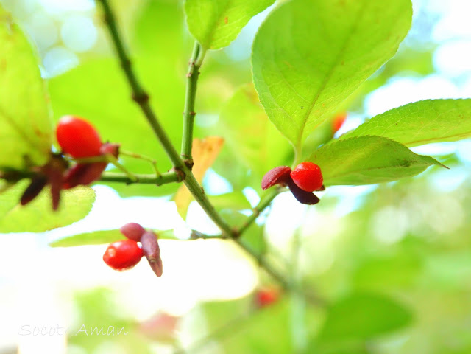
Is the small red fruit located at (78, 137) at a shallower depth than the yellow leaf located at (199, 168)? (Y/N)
Y
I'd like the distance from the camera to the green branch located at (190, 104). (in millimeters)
96 millimeters from the camera.
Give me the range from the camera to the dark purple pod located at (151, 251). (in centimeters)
9.9 centimeters.
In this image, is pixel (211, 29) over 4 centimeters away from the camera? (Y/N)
Y
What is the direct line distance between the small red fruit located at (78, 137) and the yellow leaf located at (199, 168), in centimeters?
Somewhere around 3.4 centimeters.
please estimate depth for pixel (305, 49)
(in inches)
Roughly 3.5 inches from the viewpoint.
